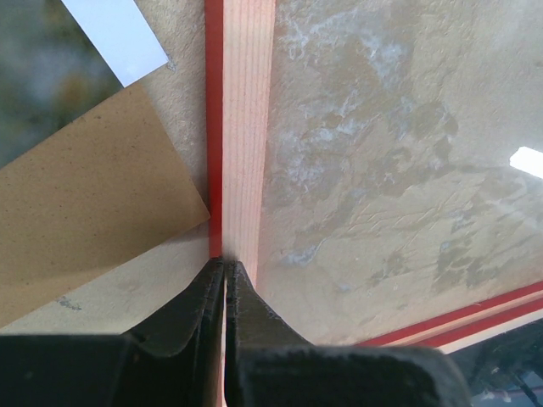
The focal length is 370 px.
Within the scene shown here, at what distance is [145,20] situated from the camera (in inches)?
4.23

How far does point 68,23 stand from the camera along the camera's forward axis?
0.319 ft

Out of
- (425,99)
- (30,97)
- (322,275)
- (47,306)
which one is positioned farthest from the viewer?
(322,275)

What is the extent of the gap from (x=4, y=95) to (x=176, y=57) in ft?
0.171

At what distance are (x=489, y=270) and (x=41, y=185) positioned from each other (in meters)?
0.305

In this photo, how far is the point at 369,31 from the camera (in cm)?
14.2

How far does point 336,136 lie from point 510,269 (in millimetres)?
229

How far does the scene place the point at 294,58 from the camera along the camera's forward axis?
0.135 m

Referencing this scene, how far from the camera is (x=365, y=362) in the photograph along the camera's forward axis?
33 mm

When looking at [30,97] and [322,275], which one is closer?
[30,97]

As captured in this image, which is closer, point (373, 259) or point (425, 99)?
point (425, 99)

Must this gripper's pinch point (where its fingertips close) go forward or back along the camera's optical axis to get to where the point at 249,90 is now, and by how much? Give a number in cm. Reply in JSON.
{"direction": "back", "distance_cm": 2.1}

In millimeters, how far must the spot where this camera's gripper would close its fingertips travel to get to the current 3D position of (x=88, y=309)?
66

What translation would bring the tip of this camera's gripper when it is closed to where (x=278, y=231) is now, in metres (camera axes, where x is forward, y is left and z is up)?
(0.030, -0.022, 0.012)

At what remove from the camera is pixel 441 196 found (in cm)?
21.5

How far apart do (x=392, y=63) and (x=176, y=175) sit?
9.9 centimetres

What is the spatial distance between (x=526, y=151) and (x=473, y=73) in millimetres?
81

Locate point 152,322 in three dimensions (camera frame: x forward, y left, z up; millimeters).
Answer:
(81, 27, -27)

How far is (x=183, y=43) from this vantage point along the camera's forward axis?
11.6cm

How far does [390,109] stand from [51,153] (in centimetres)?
13.8

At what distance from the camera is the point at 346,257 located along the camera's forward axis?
20.9cm

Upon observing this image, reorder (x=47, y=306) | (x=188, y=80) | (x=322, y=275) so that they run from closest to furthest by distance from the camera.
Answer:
1. (x=188, y=80)
2. (x=47, y=306)
3. (x=322, y=275)

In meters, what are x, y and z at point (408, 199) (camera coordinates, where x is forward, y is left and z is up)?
(0.204, -0.074, 0.002)

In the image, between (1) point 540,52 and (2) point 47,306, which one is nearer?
(2) point 47,306

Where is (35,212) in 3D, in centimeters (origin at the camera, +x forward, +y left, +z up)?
(12.0, 8.2, -0.3)

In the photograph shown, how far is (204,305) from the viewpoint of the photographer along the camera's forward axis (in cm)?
9.3

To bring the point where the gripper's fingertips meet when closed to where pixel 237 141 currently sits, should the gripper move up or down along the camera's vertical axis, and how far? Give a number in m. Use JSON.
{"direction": "up", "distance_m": 0.048}
